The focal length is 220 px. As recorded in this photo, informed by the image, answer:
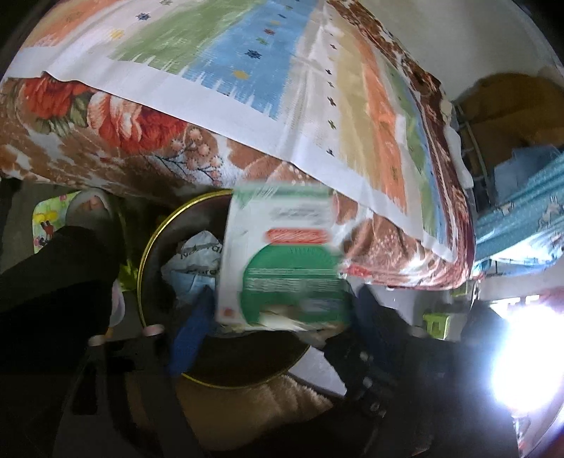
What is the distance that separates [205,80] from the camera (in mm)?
174

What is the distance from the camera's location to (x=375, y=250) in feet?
1.159

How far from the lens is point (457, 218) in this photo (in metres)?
0.619

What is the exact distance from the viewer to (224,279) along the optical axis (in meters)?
0.106

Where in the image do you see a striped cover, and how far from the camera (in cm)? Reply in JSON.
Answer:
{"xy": [282, 70], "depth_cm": 24.0}

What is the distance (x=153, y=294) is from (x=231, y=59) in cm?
29.0

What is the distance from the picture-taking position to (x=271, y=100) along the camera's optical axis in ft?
0.713

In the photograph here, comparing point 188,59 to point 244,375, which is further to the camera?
point 244,375

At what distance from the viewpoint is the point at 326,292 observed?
0.105m

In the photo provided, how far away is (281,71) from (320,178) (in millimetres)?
165

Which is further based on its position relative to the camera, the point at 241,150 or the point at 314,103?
the point at 314,103

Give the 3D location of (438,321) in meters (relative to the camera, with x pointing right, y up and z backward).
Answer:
(1.466, -0.839, -1.564)

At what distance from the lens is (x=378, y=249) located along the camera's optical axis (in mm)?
352

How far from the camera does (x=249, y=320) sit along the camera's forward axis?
99 millimetres

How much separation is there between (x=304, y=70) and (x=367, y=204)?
0.233m

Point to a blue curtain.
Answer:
(521, 225)

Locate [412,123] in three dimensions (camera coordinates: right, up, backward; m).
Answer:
(0.409, 0.351, -0.544)

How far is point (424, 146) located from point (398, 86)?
263mm

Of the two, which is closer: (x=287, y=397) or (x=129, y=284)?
(x=287, y=397)
